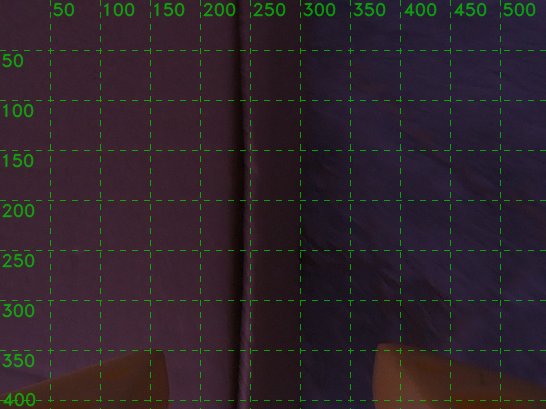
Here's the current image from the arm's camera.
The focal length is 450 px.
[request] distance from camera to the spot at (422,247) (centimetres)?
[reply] 13.1 centimetres
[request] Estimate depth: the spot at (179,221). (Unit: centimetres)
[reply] 11.0 centimetres
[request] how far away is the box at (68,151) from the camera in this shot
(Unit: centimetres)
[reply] 12.2 centimetres
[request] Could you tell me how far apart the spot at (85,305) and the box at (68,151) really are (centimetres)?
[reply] 4.2 centimetres
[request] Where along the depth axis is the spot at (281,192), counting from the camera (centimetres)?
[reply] 12.1 centimetres
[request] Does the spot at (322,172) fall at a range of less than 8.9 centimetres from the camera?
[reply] no
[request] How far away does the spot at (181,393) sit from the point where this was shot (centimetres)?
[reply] 11.4 centimetres
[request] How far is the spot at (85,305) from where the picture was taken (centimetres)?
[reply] 12.3 centimetres
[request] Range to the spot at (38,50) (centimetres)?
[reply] 12.4 centimetres
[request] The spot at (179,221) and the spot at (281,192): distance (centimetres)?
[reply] 2.8 centimetres
